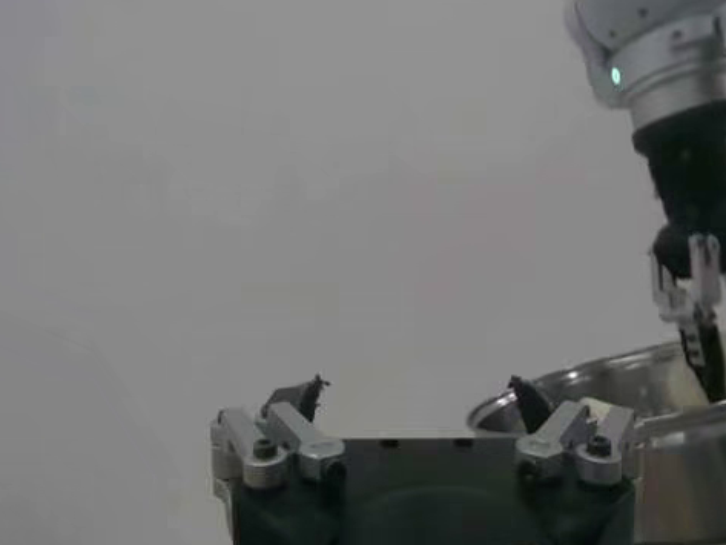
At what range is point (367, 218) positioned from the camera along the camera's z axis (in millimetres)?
704

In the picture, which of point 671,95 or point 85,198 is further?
point 85,198

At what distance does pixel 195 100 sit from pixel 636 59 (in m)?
0.569

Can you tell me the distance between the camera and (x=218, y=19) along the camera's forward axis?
0.712m

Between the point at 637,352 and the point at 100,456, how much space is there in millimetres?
640

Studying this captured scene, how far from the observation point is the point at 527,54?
75.8 cm

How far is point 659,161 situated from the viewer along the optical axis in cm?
30.9

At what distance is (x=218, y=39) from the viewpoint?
0.709 meters

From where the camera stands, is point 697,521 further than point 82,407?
No

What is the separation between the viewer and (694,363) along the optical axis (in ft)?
0.958

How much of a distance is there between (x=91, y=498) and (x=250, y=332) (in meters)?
0.273

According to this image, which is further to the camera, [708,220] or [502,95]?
[502,95]

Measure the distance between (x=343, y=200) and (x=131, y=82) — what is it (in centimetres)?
32.3

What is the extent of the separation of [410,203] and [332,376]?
262 millimetres

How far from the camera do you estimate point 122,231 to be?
2.196 ft

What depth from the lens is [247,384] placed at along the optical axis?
663mm

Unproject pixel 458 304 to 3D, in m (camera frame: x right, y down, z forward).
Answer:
(0.133, 0.045, 0.700)

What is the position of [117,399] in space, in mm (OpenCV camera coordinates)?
(-306, 159, 646)

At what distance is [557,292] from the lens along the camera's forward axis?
0.715m

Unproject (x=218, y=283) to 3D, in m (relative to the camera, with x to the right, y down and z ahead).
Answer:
(-0.189, 0.014, 0.674)

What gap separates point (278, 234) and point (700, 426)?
535 millimetres
